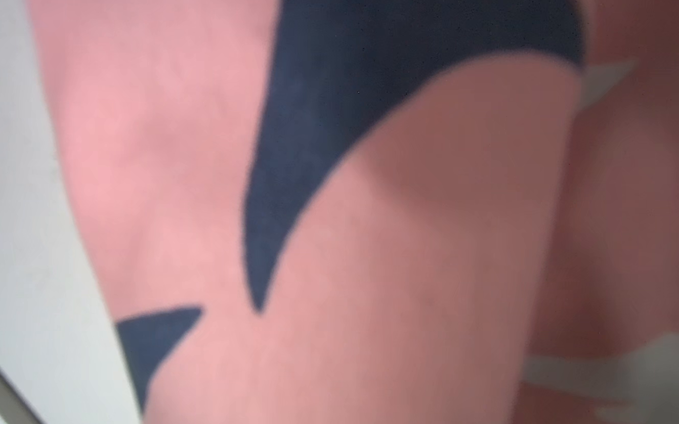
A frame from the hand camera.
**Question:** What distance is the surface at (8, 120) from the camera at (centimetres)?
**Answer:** 11.9 cm, roughly.

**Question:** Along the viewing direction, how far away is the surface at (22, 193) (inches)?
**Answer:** Somewhere near 4.8 in.

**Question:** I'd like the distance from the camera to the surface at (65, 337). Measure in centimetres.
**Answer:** The surface at (65, 337) sits about 13.0 cm away.

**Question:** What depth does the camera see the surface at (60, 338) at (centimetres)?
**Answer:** 13.0 cm.

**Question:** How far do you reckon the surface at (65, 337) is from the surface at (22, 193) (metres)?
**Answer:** 0.058 m

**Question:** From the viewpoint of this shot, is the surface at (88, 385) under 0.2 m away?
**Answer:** yes

